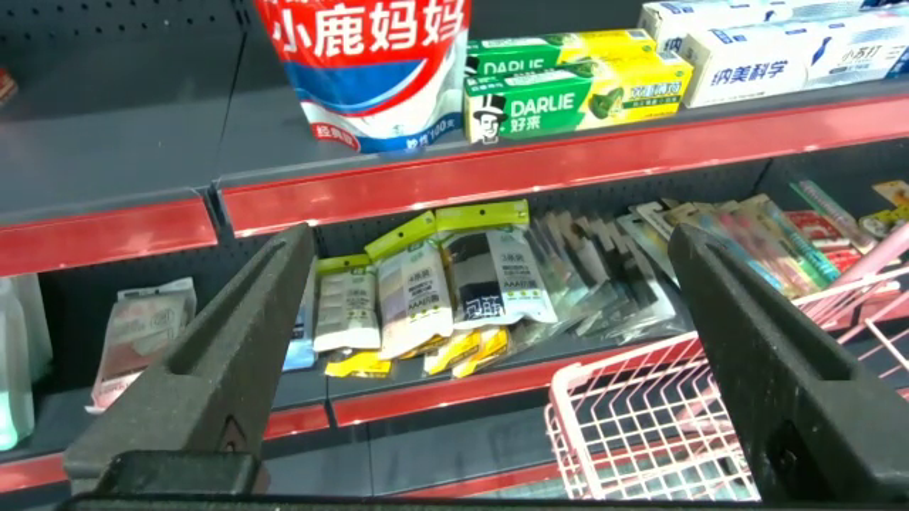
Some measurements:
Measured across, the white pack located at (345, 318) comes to 8.2 centimeters.
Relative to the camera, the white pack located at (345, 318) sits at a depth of 67.7 centimeters.
